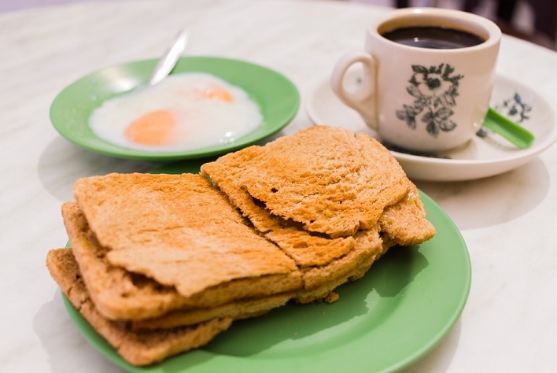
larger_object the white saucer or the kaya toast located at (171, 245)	The white saucer.
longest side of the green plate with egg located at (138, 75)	163 millimetres.
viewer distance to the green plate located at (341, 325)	360 millimetres.
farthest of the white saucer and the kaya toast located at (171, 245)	The white saucer.
